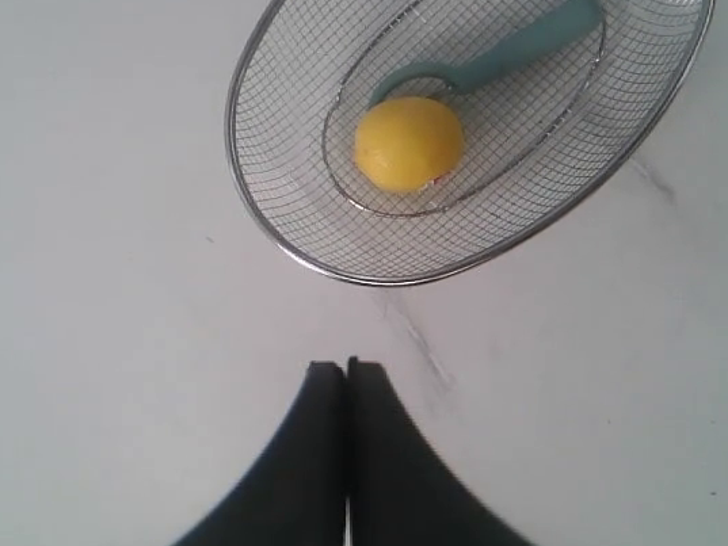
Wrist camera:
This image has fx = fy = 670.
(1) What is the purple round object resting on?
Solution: It's yellow, not purple, and rests on wire mesh.
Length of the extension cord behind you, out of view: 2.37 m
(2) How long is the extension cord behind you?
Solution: The extension cord behind me is 2.37 m long.
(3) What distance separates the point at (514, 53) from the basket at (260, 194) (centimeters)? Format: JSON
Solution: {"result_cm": 18.1}
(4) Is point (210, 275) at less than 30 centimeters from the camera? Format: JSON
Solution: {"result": false}
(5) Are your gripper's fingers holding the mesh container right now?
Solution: No, my gripper isn't holding it.
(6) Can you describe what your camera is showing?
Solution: A wire mesh basket holding a yellow, lemon-like object and a blue-green item sits on a pale, marbled surface, with my dark gripper at the bottom of the view.
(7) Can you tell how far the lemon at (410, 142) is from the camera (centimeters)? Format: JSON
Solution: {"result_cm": 38.6}
